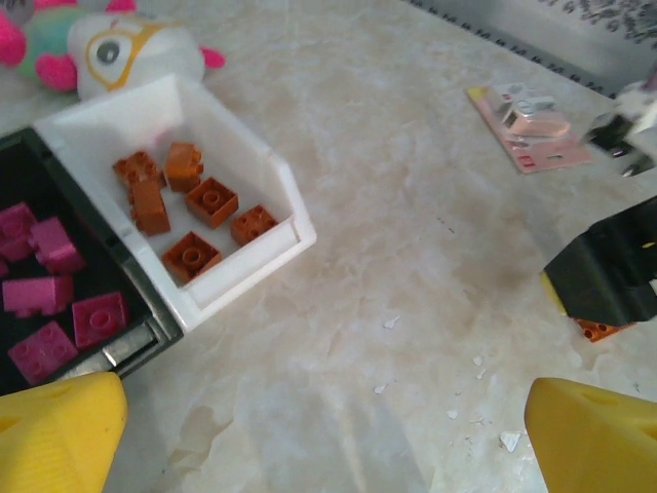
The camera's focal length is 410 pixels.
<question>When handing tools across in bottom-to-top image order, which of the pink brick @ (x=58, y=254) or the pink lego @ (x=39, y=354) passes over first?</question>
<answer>The pink lego.</answer>
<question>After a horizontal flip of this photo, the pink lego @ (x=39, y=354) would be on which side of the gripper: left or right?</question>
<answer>Right.</answer>
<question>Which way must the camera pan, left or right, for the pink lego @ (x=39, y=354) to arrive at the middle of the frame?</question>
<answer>Left.</answer>
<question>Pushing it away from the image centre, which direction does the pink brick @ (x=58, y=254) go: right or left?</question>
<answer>Left.</answer>
